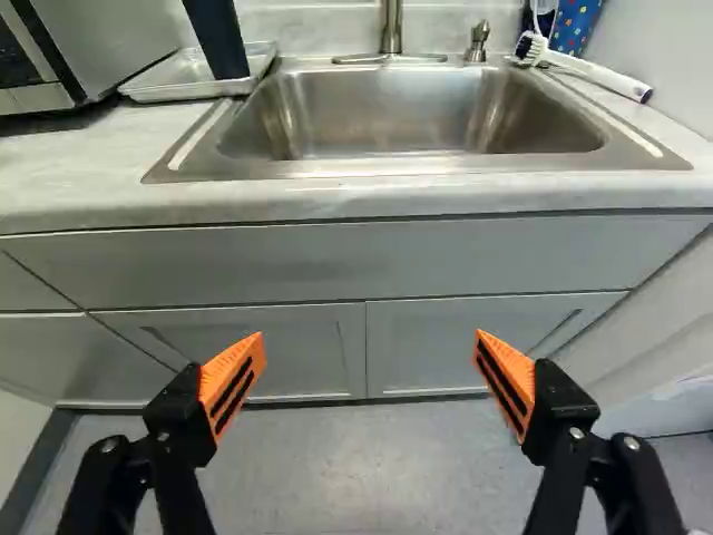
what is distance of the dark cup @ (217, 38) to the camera 45.2 cm.
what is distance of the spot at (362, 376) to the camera 74.4 cm.
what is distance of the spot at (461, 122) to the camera 65.4 cm.
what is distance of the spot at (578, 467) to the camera 9.2 cm.
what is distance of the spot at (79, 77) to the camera 37.1 cm.
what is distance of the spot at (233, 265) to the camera 35.3 cm.
